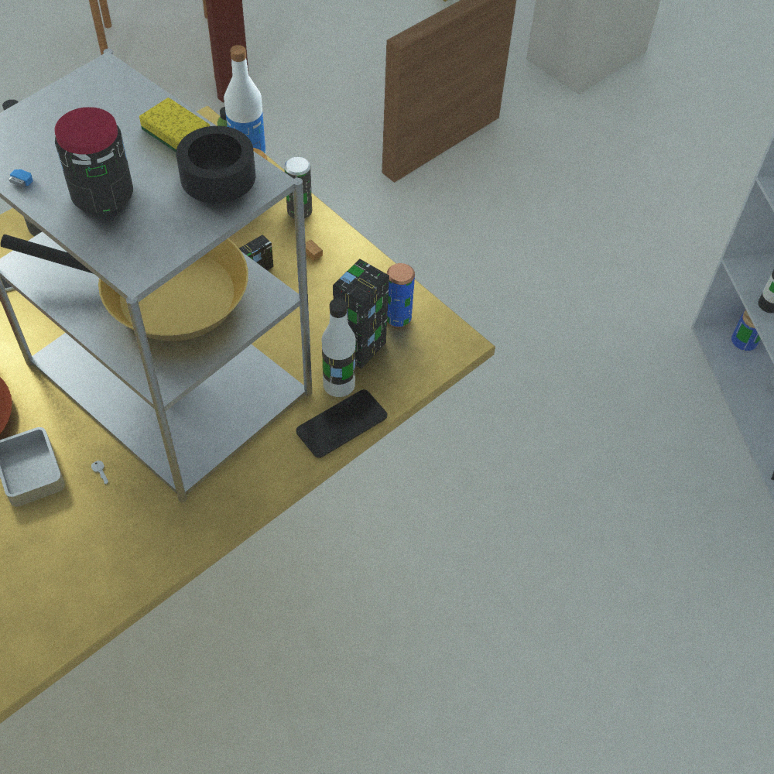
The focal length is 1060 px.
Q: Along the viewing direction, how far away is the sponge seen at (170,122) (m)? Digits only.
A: 1.57
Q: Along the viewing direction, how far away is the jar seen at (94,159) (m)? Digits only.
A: 1.41
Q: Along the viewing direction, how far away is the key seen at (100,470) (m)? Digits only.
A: 1.86
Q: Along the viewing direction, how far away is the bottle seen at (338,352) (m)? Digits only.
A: 1.86
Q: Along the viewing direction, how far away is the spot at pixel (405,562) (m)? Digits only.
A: 2.77
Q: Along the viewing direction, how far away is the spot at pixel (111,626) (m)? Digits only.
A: 1.70
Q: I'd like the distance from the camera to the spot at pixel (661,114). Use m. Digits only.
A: 3.84
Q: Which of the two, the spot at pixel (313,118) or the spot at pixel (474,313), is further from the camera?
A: spot at pixel (313,118)
